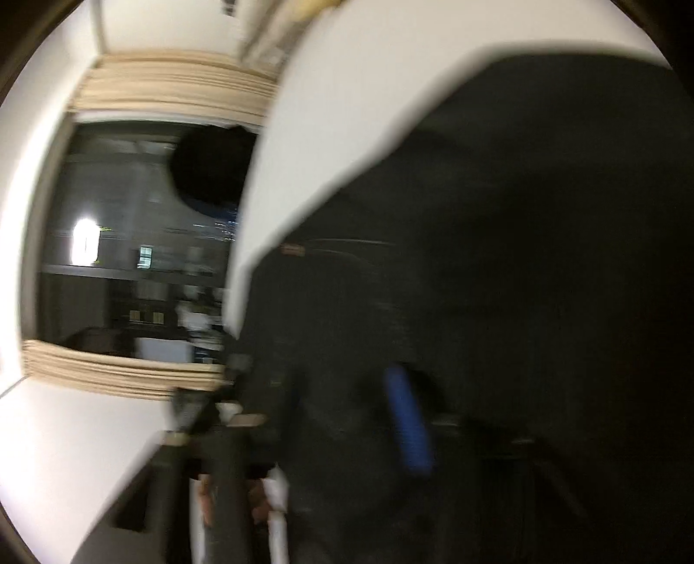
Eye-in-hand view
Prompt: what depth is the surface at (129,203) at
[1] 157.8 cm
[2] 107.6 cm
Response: 1

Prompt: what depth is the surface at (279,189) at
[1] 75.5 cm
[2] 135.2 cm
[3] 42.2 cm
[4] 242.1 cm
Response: 3

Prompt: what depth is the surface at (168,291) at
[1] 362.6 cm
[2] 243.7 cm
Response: 2

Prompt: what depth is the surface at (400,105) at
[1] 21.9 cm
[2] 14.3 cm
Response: 2

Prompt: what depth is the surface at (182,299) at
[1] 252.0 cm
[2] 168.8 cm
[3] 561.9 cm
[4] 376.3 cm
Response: 1

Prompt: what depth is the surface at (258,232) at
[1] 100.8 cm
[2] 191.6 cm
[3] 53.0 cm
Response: 3

